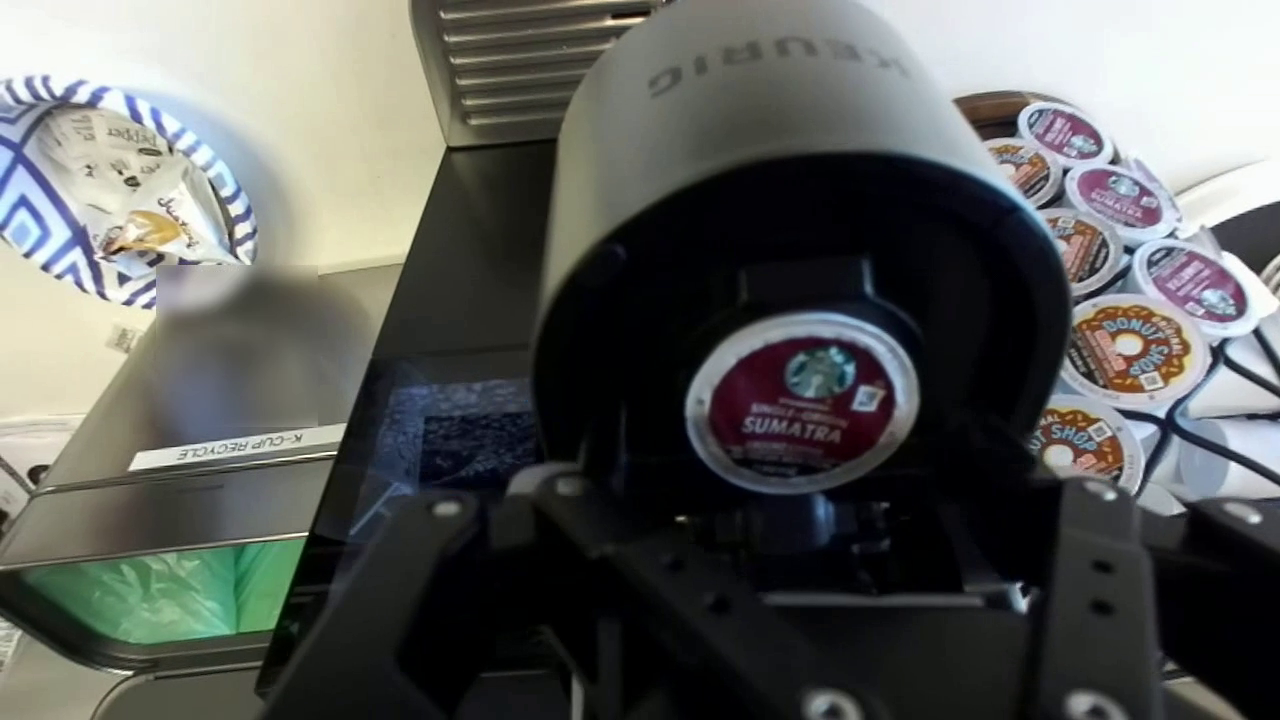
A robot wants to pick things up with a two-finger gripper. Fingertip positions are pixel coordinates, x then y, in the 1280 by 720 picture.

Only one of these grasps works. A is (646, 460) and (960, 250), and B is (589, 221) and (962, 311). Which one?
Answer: A

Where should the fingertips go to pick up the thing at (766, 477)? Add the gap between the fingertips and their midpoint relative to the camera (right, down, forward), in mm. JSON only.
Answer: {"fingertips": [[623, 419], [966, 317]], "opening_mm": 78, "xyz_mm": [32, 2, 164]}

